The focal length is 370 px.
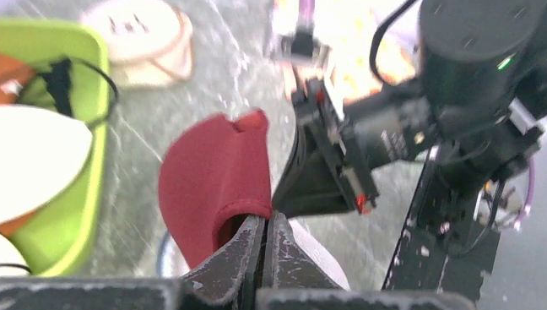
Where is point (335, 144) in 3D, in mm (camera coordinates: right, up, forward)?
(44, 8, 258)

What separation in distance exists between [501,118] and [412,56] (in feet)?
1.51

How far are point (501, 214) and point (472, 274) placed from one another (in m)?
0.11

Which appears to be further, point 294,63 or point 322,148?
point 322,148

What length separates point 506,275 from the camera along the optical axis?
1.464 ft

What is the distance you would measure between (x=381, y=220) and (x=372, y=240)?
0.03m

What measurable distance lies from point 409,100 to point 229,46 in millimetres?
425

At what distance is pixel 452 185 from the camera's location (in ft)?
1.61

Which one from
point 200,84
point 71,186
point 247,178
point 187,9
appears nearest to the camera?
point 247,178

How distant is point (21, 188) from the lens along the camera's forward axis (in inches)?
15.05

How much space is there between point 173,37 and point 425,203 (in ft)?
1.45

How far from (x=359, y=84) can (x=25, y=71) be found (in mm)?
461

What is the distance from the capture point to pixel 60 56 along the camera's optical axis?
52.4 cm

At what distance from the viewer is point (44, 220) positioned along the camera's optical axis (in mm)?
431

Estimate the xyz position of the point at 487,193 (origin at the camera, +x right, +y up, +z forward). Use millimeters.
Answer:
(299, -53, 494)

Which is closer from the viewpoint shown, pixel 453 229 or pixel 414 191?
pixel 453 229

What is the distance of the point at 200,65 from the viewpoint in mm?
588

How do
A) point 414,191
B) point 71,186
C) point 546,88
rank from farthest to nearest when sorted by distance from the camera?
point 414,191 → point 71,186 → point 546,88

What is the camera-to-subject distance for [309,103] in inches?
10.22

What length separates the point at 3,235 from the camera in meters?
0.40

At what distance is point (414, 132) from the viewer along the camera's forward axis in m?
0.26

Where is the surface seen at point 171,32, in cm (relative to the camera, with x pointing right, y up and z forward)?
(-15.6, 18.7, 57.5)

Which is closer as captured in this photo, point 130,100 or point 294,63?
point 294,63
